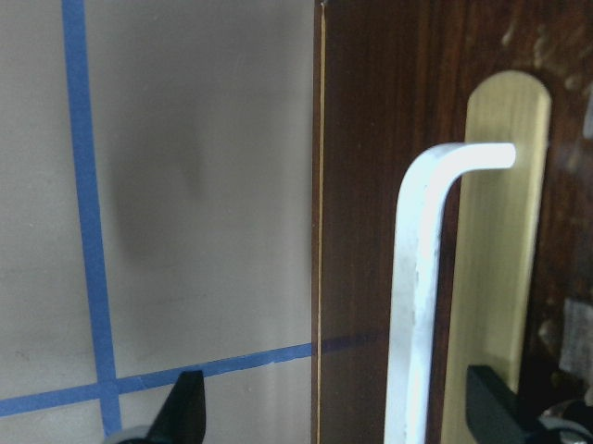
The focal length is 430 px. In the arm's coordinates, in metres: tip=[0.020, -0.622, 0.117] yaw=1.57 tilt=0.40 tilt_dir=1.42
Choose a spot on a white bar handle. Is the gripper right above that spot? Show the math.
White bar handle: at (412, 296)
Spot straight below the gripper: (245, 285)
Gap right in the picture: about 0.009 m
Gap up in the picture: about 0.041 m (measured in the arm's xy plane; from this camera angle, the point appears below the landing spot)
Picture right, in the arm's axes = (cos(yaw), sin(yaw)) = (cos(1.57), sin(1.57)) = (0.001, 1.000)
Picture up, in the arm's axes = (-sin(yaw), cos(yaw)) = (-1.000, 0.001)
Move = gap right * picture right + gap up * picture up = 0.009 * (0.001, 1.000) + 0.041 * (-1.000, 0.001) = (-0.041, 0.009) m
New position = tip + move = (0.020, -0.622) + (-0.041, 0.009) = (-0.021, -0.613) m
Distance to move = sqrt((-0.041)^2 + 0.009^2) = 0.042 m
Lined up (within 0.02 m)? 0.042 >= 0.02, so no
